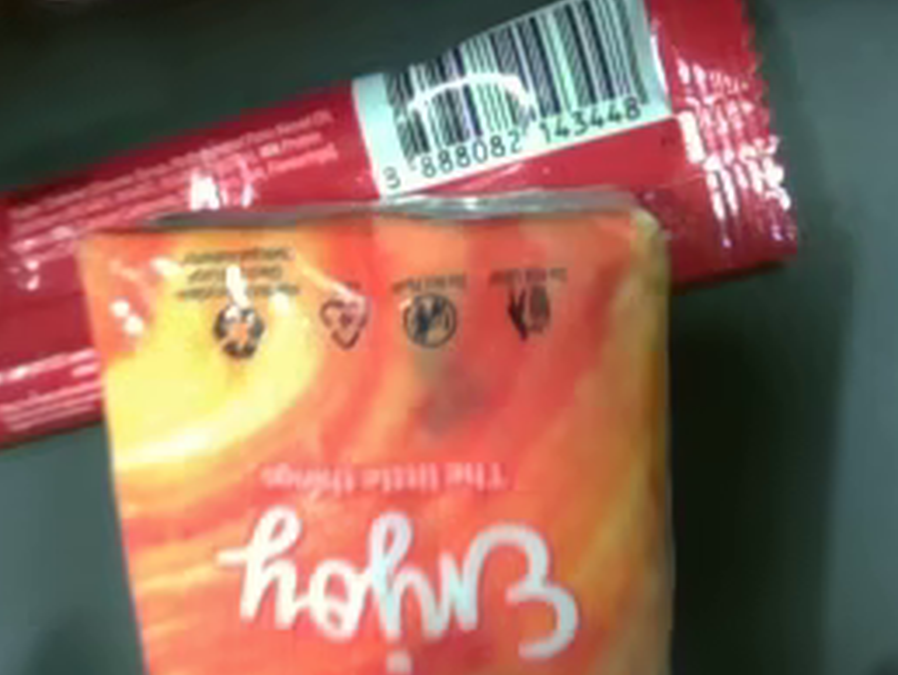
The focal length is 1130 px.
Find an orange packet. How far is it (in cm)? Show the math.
Location: (388, 405)
Endpoints: (130, 582), (670, 576)
Apparent size = sqrt((670 - 130)^2 + (582 - 576)^2) = 540 px
True size ≈ 5.0 cm
Distance from the camera = focal length * true size / apparent size = 1130 * 5.0 / 540 = 10.5 cm
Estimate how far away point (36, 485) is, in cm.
14.7
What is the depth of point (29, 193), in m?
0.13
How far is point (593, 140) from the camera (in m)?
0.12
